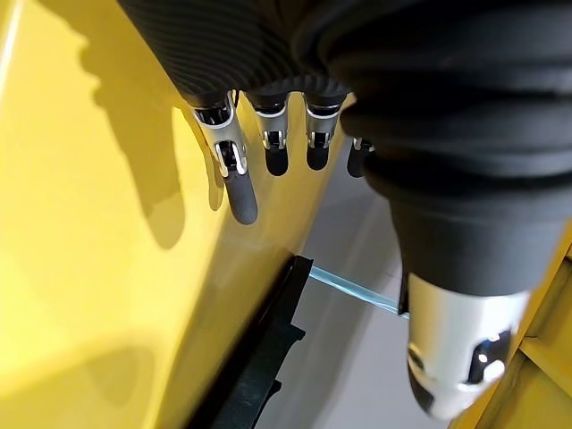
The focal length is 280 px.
I need to know which of the point at (x=214, y=206) and the point at (x=274, y=73) is farther from the camera. Answer: point at (x=214, y=206)
How far into the scene is the point at (x=140, y=145), counting from the camera in m? Answer: 0.099
camera to the point at (x=25, y=187) distance pls
Give it in m. Answer: 0.070
Distance of the point at (x=20, y=281) from the lens in m? Answer: 0.077
